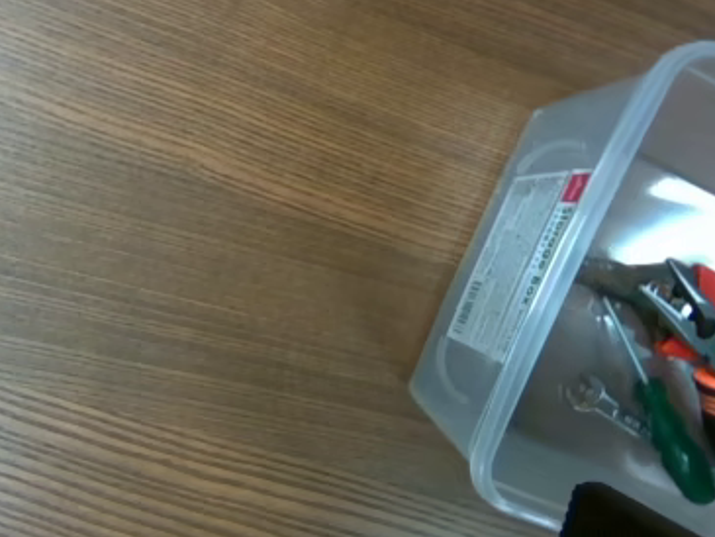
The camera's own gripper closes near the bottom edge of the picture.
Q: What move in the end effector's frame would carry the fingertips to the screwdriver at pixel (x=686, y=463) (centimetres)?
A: Right: 22.2 cm, then down: 15.8 cm, then forward: 18.9 cm
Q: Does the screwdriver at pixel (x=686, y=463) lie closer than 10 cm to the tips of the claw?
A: No
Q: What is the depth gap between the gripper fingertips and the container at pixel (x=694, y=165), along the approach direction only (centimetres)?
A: 25.8 cm
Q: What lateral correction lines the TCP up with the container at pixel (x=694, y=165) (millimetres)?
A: Right: 225 mm
